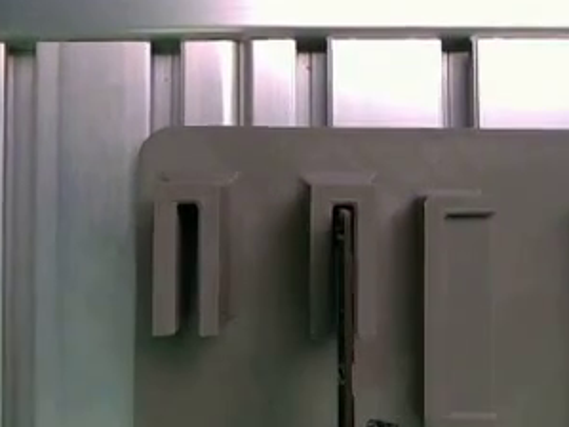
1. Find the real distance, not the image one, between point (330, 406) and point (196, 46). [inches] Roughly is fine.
4 in
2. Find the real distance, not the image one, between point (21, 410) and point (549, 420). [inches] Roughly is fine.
5 in
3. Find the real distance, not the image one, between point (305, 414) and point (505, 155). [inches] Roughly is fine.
3 in
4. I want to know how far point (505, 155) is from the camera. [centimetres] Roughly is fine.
20 cm
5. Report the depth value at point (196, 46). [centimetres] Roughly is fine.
20 cm
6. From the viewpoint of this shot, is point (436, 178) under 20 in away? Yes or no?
yes
